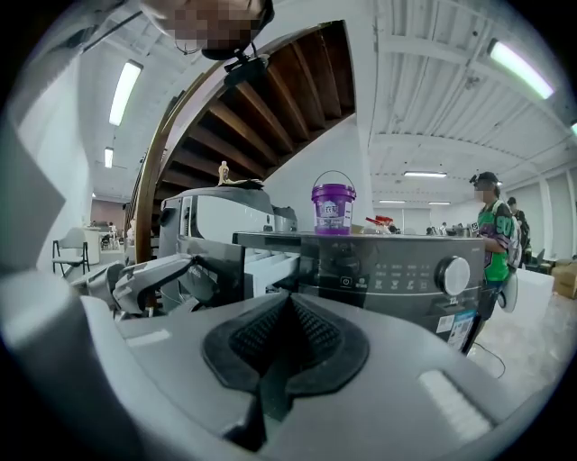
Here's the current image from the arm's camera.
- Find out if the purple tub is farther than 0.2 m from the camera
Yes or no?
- yes
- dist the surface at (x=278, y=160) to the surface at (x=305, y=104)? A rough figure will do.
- 0.8 m
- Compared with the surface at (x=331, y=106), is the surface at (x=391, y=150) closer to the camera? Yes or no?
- no
